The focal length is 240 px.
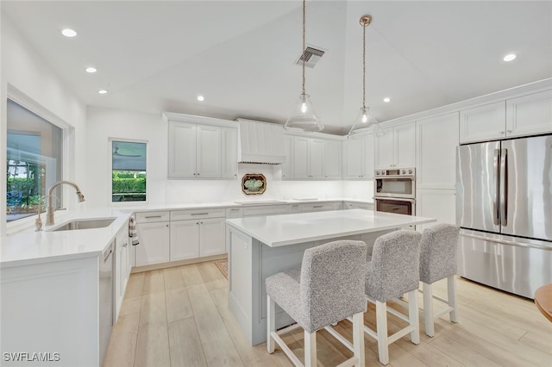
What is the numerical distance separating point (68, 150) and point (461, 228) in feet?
17.5

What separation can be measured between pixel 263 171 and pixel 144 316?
130 inches

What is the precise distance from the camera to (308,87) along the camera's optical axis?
339 cm

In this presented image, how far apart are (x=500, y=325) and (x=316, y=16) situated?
3.34 meters

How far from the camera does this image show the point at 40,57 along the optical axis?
215 cm

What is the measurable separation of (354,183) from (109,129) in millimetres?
5150

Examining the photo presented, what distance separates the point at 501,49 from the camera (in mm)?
2367

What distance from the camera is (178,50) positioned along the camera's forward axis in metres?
2.39

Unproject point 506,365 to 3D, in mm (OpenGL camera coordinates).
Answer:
(1673, -1323, -1709)

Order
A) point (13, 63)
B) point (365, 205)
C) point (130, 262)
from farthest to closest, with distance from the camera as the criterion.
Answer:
point (365, 205) > point (130, 262) > point (13, 63)

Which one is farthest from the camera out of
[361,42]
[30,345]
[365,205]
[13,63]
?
[365,205]

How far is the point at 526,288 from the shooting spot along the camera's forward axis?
2.63 metres

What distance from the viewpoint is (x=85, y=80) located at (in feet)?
8.97

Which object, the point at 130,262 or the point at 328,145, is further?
the point at 328,145

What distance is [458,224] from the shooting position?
3.24m

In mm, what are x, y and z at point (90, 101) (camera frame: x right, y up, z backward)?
(-2691, 1192, -3412)

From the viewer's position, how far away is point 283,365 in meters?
1.70

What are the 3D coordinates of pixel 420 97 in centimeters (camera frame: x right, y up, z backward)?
(219, 130, -357)

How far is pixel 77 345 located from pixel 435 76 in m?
4.27

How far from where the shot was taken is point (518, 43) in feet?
7.43

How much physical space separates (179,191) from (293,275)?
311cm

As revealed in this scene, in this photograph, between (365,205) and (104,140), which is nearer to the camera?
(104,140)

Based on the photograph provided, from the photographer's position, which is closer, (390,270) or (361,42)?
(390,270)
